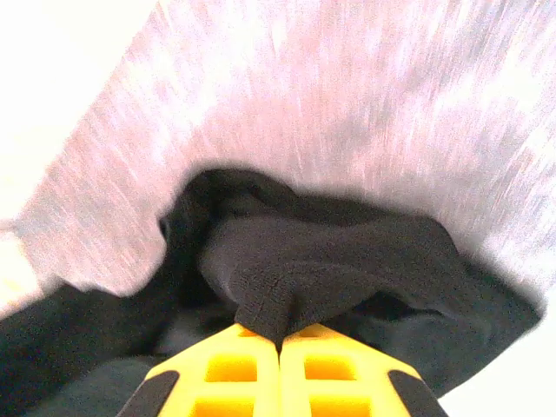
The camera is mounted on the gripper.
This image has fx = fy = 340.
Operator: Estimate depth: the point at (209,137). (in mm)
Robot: 355 mm
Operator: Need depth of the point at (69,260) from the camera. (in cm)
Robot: 54.7 cm
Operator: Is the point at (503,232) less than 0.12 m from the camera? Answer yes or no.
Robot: no
